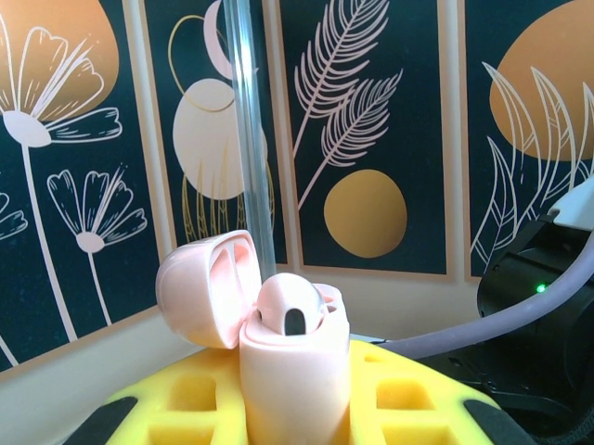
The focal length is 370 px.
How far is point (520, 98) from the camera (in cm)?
57.3
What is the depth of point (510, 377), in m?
0.174
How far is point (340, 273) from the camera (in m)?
0.797
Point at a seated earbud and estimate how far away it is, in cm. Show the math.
Position in the image: (291, 308)
Edges: (262, 287), (319, 324)
Size in the image = sqrt((319 - 262)^2 + (324 - 287)^2) = 68 px
Physical size ≈ 1.3 cm
Distance from the camera = focal length * physical size / size in the image = 370 * 1.3 / 68 = 7.1 cm
